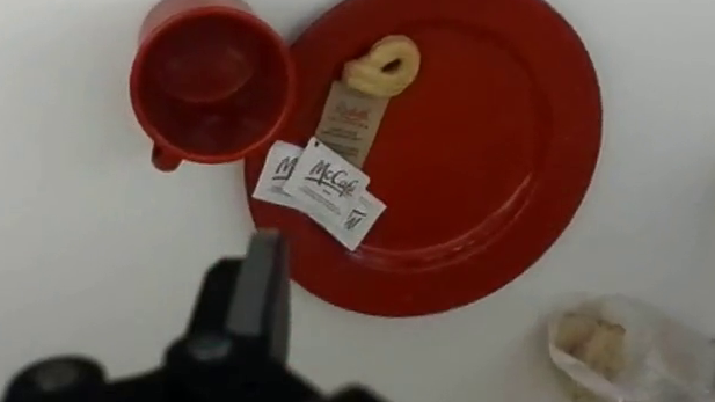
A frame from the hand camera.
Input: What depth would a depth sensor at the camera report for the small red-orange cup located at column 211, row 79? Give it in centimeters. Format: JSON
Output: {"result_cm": 53.8}
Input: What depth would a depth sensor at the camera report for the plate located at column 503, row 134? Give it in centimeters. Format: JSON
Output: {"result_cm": 59.9}
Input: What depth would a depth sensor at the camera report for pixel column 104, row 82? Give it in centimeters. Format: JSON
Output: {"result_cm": 53.3}
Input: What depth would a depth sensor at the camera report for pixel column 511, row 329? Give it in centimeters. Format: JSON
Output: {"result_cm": 68.5}
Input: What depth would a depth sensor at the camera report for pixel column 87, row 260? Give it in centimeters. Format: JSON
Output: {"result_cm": 57.9}
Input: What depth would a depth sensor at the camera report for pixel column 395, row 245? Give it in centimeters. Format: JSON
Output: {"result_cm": 62.2}
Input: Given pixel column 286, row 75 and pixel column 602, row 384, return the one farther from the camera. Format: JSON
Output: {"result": "pixel column 602, row 384"}
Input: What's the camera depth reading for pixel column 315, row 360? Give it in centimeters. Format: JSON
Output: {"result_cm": 65.4}
